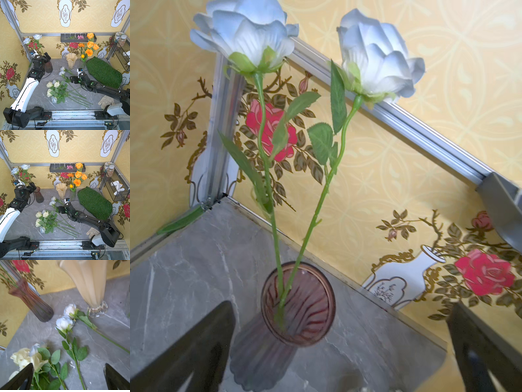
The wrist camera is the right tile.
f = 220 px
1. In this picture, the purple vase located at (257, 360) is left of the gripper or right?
Left.
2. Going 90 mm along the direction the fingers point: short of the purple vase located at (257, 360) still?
Yes.
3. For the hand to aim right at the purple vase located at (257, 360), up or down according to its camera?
Down.
